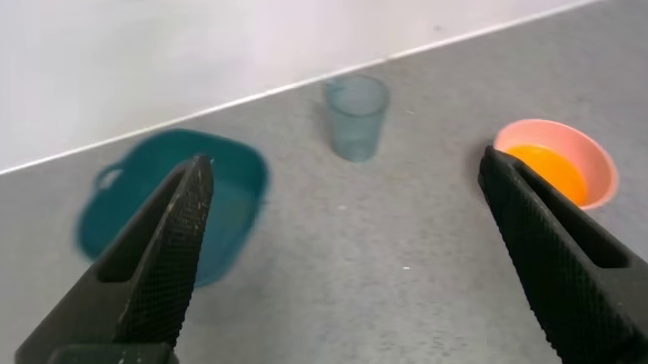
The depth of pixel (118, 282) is 0.075 m.
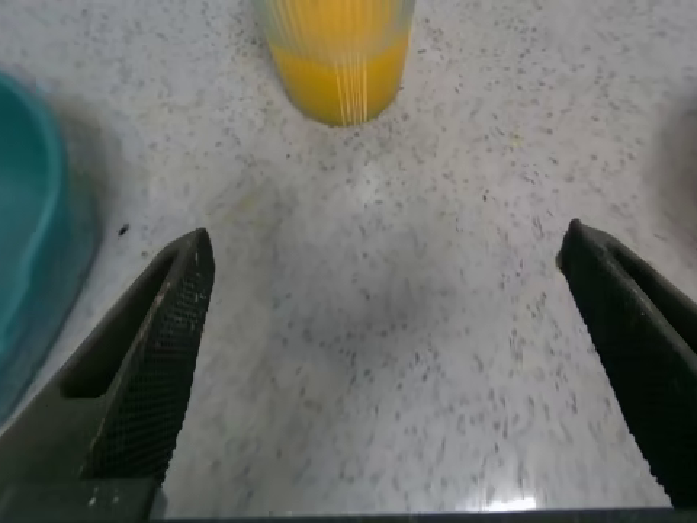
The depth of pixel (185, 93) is 0.289 m.
